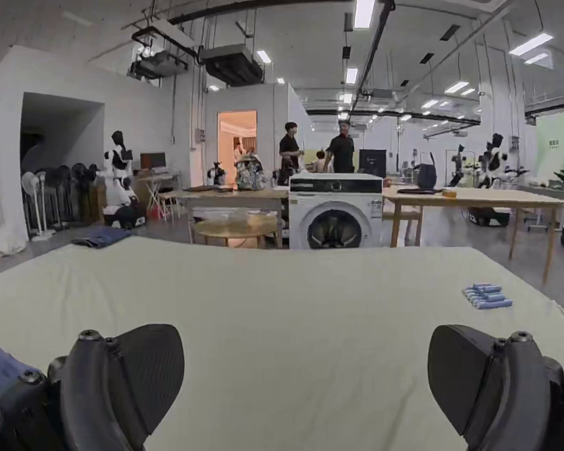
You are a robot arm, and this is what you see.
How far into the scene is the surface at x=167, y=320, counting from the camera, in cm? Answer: about 58.7 cm
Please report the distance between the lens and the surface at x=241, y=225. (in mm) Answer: about 2120 mm
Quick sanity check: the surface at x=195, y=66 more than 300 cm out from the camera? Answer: yes
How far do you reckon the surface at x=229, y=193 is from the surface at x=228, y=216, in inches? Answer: about 22.7 in
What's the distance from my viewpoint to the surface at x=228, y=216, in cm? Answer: about 233.1 cm
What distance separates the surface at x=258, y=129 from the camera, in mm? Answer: about 6399 mm
